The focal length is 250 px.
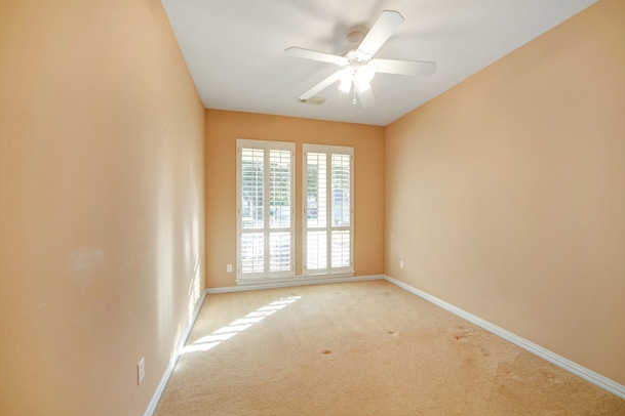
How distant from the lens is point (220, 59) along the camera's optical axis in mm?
2390

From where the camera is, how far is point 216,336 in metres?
2.42

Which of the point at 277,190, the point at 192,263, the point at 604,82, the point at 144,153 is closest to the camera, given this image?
the point at 144,153

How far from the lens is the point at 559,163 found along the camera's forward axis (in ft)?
6.59

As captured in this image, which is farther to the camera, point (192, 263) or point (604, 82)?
point (192, 263)

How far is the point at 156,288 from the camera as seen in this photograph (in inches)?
62.7

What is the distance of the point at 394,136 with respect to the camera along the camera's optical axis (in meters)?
4.15

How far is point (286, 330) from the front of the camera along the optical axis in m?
2.54

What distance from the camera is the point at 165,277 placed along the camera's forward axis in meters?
1.78

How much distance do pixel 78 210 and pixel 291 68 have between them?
2286 mm

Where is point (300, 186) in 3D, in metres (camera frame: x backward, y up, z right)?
(-3.94, 0.33, -0.20)

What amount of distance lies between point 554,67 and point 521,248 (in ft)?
5.04

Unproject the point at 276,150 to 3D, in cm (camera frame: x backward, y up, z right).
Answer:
(-382, 90, -57)

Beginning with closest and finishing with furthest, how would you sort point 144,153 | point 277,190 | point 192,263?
point 144,153 < point 192,263 < point 277,190

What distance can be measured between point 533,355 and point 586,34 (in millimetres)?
2572

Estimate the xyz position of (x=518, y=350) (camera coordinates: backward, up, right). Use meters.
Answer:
(-2.21, -1.28, 1.84)

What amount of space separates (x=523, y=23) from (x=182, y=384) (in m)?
3.78

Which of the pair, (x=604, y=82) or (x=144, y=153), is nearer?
(x=144, y=153)

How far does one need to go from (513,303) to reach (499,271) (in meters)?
0.31

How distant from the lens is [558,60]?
2.01 m

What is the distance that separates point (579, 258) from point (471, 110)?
1.74 metres

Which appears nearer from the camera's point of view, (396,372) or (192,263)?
(396,372)

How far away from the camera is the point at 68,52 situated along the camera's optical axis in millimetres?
813
